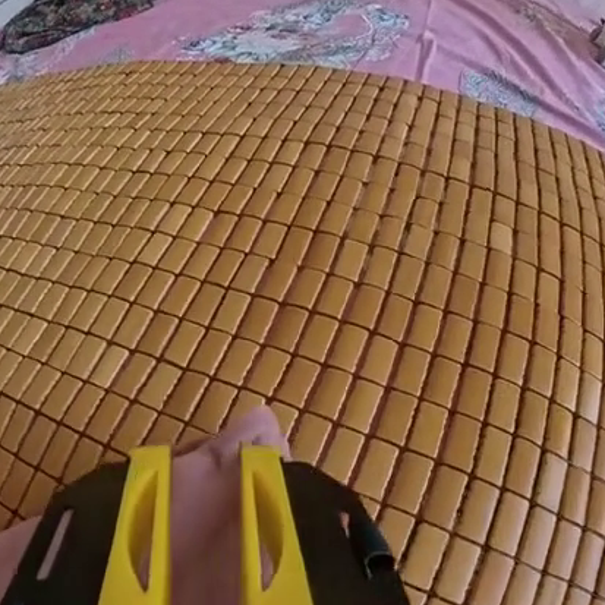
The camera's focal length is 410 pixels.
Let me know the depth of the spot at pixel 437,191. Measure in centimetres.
42.0 centimetres
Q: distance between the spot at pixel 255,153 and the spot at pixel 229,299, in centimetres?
20.1 centimetres
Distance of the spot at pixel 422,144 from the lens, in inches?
18.4 inches
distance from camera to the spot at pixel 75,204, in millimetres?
432 millimetres
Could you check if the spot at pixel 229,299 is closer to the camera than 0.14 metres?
no
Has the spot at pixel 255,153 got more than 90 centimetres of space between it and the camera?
no
